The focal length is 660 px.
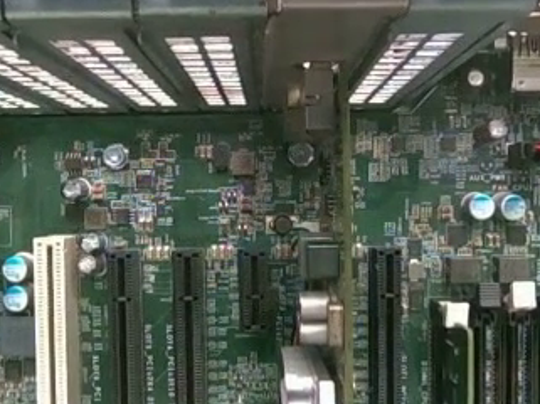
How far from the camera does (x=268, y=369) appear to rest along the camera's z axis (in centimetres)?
20.9

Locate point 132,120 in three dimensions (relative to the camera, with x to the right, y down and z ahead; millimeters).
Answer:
(-43, -26, 210)

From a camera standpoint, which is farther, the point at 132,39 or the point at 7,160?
the point at 7,160

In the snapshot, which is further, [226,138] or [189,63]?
[226,138]

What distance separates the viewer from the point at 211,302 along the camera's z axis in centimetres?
20.9

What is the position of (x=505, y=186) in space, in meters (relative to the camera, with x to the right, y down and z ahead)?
(0.074, -0.005, 0.208)

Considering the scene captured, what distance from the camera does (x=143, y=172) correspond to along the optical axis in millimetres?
210

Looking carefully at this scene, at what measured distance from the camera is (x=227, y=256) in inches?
8.24

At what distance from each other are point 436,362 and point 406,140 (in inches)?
2.76

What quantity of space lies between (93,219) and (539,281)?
0.142 m

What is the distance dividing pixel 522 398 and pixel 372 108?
0.338 feet

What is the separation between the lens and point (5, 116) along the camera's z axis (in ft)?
0.689

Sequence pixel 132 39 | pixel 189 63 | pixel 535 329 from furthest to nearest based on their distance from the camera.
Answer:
pixel 535 329 → pixel 189 63 → pixel 132 39

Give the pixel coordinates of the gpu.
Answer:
(310, 386)

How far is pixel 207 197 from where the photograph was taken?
8.25 inches

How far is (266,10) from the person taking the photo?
105 millimetres

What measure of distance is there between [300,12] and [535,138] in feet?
0.427

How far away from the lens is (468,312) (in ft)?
0.629
